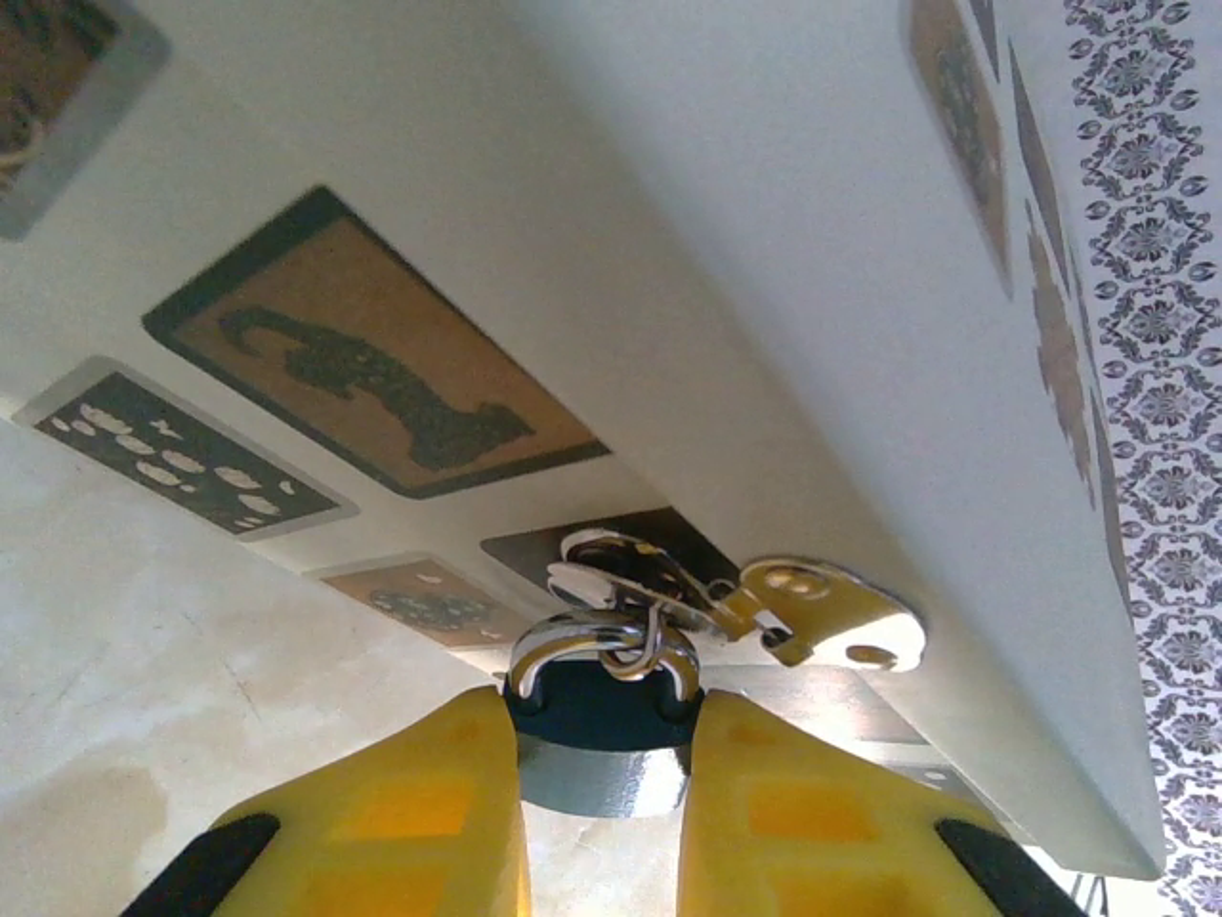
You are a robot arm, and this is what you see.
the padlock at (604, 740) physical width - 2.1 cm
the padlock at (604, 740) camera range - 8.6 cm
